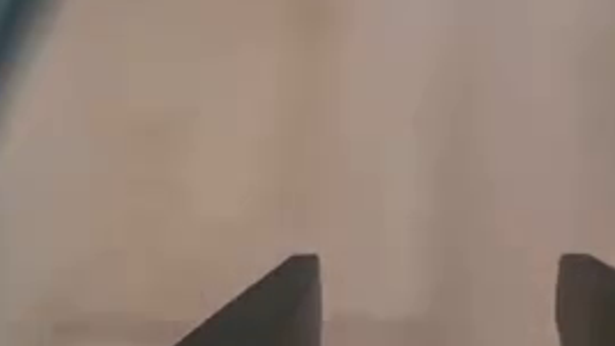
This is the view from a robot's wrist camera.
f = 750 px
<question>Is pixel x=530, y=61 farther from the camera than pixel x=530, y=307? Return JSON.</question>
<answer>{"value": true}</answer>
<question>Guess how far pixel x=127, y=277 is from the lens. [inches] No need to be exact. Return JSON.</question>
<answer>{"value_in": 11}</answer>
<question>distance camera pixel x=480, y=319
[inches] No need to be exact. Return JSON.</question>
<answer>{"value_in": 10}</answer>
